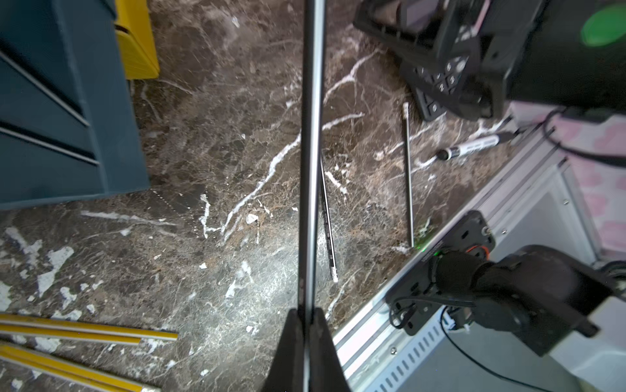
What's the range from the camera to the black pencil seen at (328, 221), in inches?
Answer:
11.1 inches
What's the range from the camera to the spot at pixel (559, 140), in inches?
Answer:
15.5 inches
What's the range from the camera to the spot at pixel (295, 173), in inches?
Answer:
10.7 inches
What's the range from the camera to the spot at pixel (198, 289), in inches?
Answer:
9.8 inches
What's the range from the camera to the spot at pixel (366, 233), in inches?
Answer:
11.9 inches
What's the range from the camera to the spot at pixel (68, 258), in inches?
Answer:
8.5 inches
